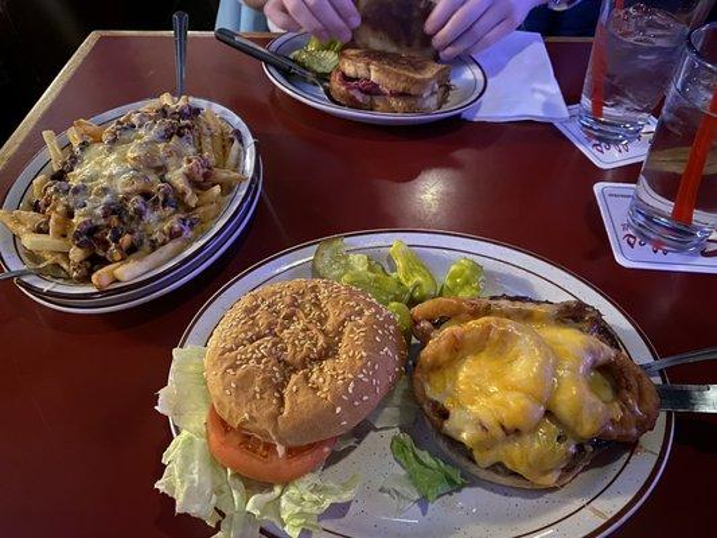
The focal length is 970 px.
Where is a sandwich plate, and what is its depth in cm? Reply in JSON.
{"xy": [315, 98], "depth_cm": 90.8}
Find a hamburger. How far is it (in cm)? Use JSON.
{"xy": [527, 386], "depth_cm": 57.7}
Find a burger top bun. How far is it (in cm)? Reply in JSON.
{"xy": [302, 359], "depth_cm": 60.5}
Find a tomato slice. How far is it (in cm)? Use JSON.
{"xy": [261, 453], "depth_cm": 58.6}
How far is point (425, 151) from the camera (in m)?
0.88
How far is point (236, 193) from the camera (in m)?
0.76
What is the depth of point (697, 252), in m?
0.76
